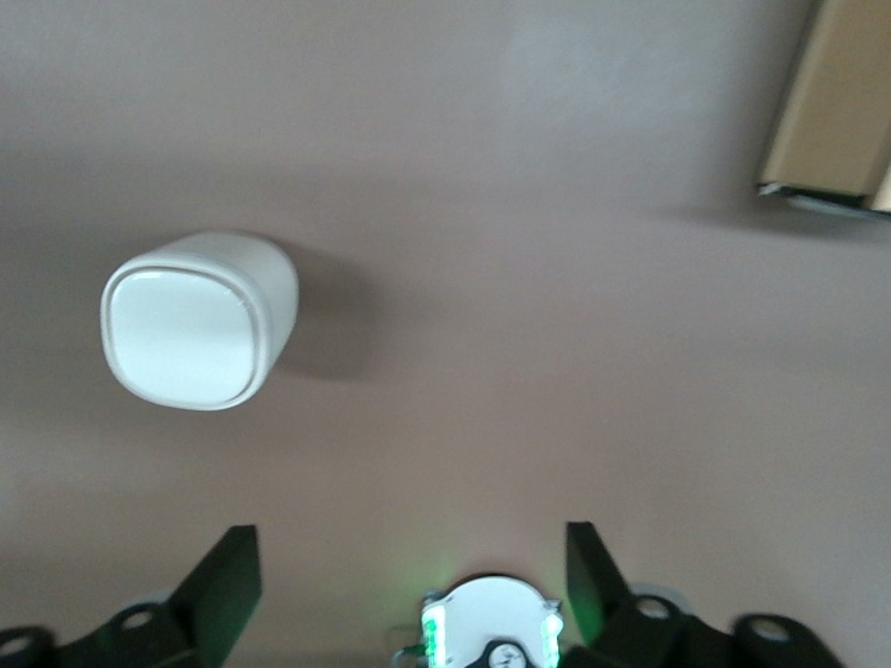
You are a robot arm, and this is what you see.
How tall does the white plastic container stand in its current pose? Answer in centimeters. 13.9cm
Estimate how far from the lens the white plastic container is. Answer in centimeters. 42.6cm
